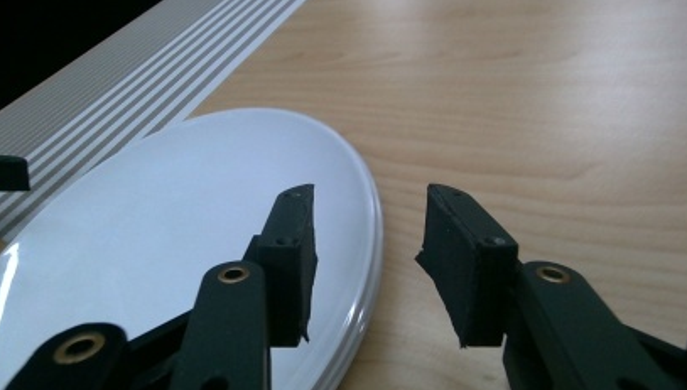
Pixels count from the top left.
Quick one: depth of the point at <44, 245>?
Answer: 19.9 centimeters
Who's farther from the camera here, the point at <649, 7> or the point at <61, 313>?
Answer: the point at <649, 7>
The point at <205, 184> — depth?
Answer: 21.8 centimeters
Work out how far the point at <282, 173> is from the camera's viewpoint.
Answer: 20.4 centimeters
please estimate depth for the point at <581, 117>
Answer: 19.3 centimeters
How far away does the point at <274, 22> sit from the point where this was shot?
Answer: 39.2 centimeters
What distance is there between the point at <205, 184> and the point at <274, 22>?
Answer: 25.0 centimeters
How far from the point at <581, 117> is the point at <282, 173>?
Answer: 16.2 centimeters
